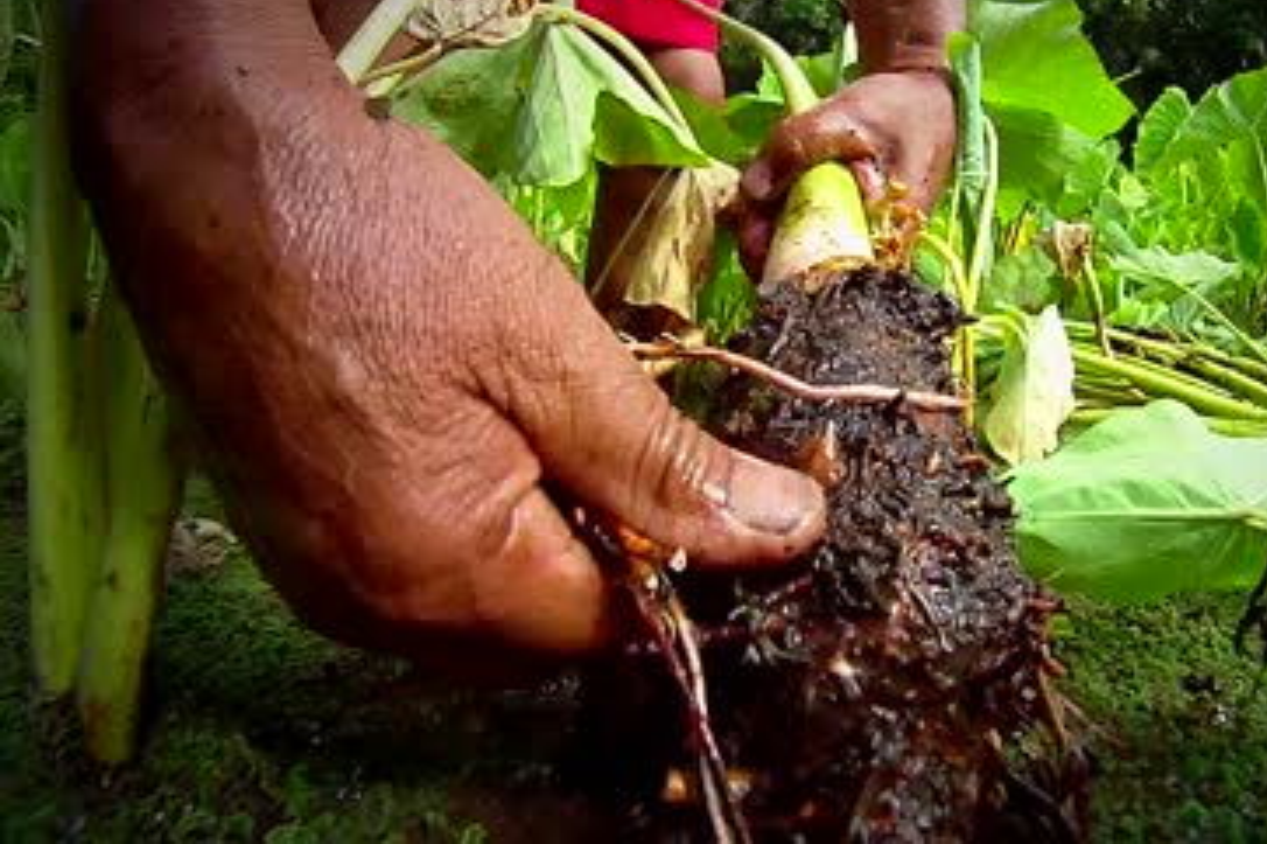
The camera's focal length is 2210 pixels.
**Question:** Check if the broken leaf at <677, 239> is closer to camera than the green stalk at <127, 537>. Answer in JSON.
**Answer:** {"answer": false}

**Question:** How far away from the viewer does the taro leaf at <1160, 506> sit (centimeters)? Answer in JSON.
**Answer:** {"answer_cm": 104.7}

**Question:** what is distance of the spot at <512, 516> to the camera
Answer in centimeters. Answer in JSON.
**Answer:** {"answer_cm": 89.8}

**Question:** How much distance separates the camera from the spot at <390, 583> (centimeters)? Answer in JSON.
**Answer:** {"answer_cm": 87.7}

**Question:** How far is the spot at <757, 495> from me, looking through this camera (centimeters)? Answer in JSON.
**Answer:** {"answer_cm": 91.6}

